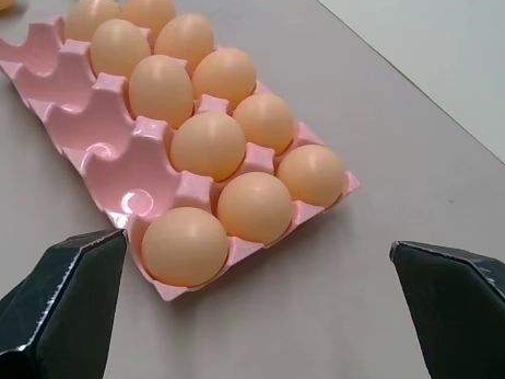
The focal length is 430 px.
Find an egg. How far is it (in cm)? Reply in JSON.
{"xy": [184, 243], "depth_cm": 19.9}
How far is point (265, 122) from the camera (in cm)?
26.0
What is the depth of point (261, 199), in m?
0.218
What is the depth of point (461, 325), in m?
0.076
